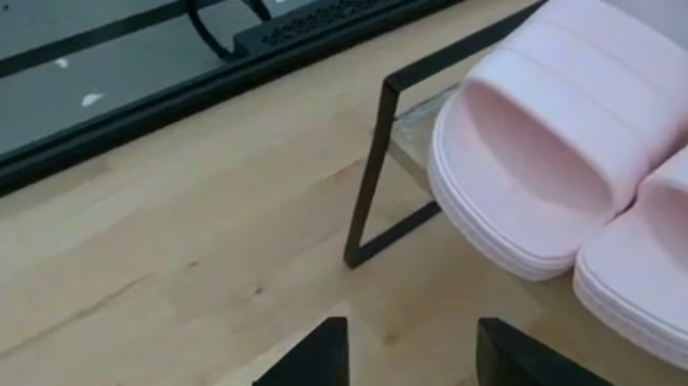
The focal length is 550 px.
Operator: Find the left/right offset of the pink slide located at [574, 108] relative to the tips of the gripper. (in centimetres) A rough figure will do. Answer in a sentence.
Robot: The arm's lateral step to align the jaws with the pink slide located at [574, 108] is 8cm right.
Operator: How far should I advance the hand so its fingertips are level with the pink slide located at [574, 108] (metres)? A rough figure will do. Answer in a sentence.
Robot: Only counting the approach direction, the pink slide located at [574, 108] is forward of the fingertip plane by 0.15m.
